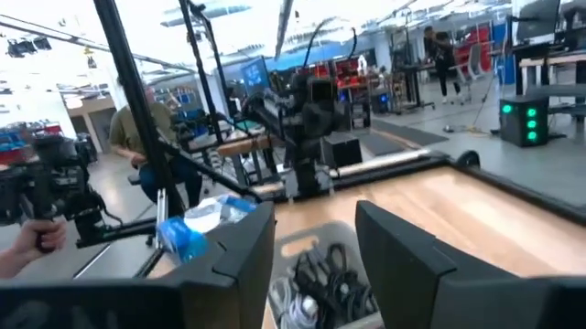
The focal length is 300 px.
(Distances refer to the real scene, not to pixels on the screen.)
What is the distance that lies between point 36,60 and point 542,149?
6.551m

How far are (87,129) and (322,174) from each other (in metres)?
5.139

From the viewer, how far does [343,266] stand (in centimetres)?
37.9

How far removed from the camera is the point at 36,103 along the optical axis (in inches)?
168.48

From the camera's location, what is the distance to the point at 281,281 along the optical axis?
0.423 meters

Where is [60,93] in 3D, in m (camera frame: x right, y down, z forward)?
(-3.507, -1.083, 4.461)

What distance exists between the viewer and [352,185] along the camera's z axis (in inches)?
31.02

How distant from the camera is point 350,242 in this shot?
425mm

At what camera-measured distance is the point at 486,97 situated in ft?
15.800

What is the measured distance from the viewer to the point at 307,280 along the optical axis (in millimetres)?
370

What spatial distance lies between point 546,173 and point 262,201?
2.964 meters

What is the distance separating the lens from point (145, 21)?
447.4 centimetres

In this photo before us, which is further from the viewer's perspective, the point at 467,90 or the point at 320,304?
the point at 467,90

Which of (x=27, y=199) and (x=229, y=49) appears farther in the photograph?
(x=229, y=49)

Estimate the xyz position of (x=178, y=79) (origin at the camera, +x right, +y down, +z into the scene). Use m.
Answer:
(-1.834, -1.384, 4.764)

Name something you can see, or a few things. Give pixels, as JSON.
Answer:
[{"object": "cables", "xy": [320, 273]}, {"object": "person", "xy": [124, 130]}]

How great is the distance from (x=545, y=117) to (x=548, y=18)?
106.1cm

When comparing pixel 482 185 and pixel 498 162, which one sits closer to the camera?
pixel 482 185
